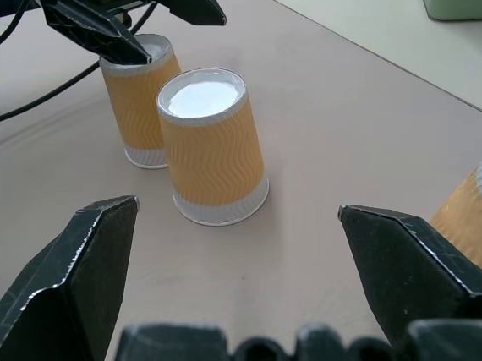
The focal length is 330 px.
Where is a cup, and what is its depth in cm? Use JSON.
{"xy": [211, 143], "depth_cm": 18.6}
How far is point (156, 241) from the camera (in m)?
0.24
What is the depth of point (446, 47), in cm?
35.0
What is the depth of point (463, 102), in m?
0.29
